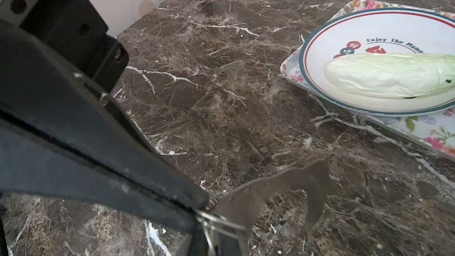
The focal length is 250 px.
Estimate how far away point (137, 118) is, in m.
0.425
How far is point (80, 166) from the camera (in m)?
0.074
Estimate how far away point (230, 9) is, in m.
0.575
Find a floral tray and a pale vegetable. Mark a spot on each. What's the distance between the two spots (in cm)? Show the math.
Floral tray: at (440, 140), depth: about 25.1 cm
Pale vegetable: at (384, 75), depth: about 26.8 cm
Difference across the image: about 7.8 cm
Depth difference = 26.8 - 25.1 = 1.7 cm
Straight-line distance = sqrt(difference across the image^2 + depth difference^2) = sqrt(7.8^2 + 1.7^2) = 8.0 cm
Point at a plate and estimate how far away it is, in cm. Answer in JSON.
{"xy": [384, 29], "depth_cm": 36.0}
